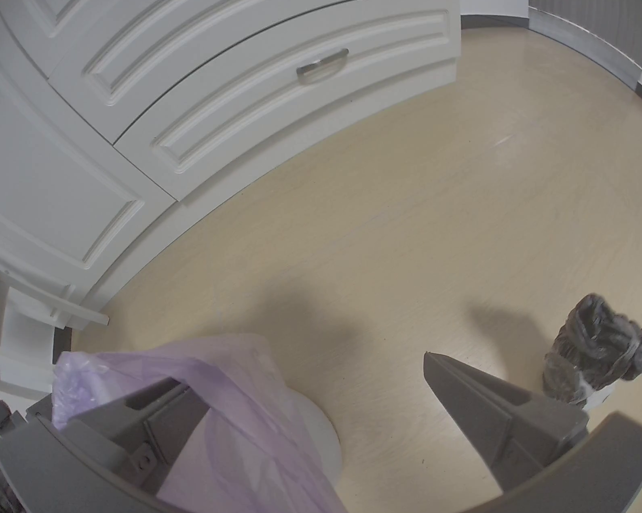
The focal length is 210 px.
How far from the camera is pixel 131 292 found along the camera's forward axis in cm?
47.3

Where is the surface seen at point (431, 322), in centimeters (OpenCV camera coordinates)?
(13.9, 8.3, 23.9)

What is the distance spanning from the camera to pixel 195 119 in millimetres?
295

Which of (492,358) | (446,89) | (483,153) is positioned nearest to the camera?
(492,358)

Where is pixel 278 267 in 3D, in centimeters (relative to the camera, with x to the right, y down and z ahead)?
(-7.1, 1.9, 34.6)

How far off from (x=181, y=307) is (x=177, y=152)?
12.13 inches

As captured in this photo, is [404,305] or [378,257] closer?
[404,305]

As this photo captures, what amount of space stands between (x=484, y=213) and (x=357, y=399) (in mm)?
319

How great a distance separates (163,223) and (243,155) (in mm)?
255

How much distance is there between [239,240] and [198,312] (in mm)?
162

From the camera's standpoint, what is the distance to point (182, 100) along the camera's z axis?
0.257 m

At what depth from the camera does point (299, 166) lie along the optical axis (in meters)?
0.438

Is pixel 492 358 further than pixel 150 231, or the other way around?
pixel 150 231

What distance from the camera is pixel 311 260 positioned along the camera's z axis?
330 millimetres

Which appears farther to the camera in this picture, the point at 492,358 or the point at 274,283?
the point at 274,283

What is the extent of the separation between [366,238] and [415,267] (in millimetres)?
85

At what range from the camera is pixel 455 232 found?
0.273m

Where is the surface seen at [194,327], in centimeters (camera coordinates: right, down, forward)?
(-24.0, 13.5, 35.1)

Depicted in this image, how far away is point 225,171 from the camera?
412 mm

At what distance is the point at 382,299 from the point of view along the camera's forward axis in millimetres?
271

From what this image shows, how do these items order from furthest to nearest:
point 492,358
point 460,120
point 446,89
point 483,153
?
point 446,89 → point 460,120 → point 483,153 → point 492,358

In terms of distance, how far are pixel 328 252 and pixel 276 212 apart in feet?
0.477

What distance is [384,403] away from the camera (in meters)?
0.217
